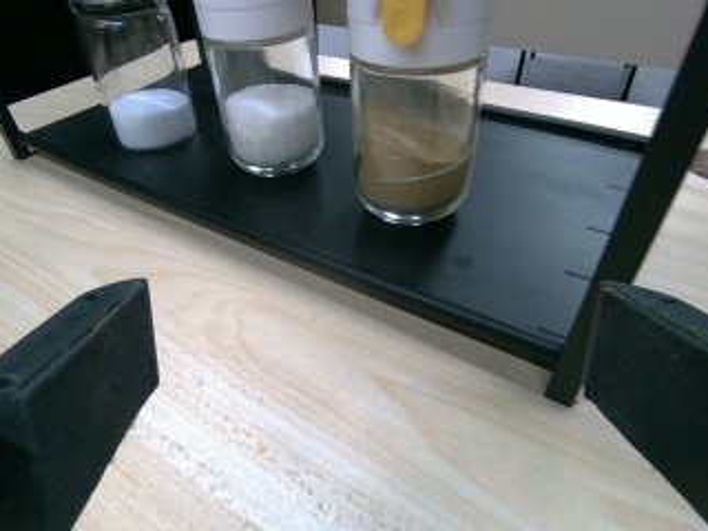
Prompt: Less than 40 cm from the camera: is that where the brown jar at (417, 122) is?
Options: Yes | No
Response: Yes

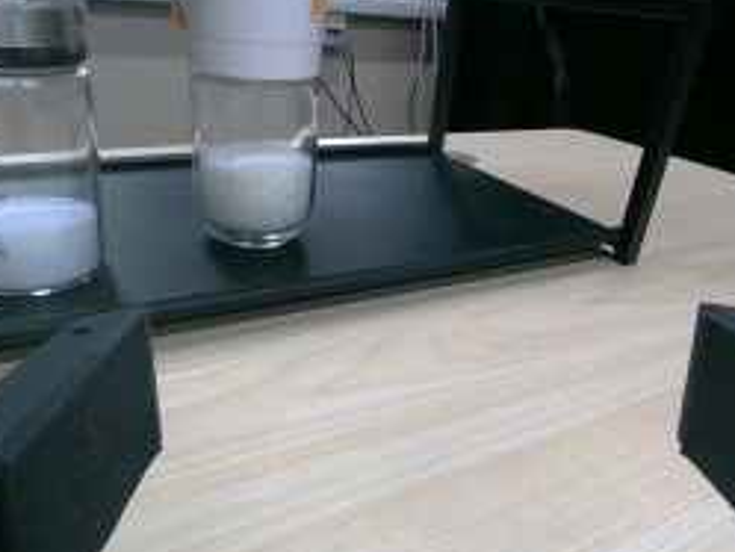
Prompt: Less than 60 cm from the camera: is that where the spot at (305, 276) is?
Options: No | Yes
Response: Yes

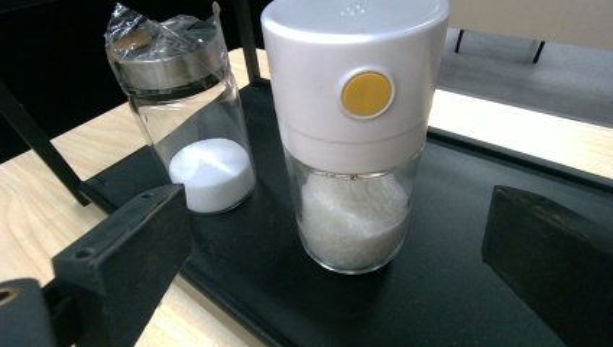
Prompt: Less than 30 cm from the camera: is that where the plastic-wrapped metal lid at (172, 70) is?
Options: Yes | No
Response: Yes

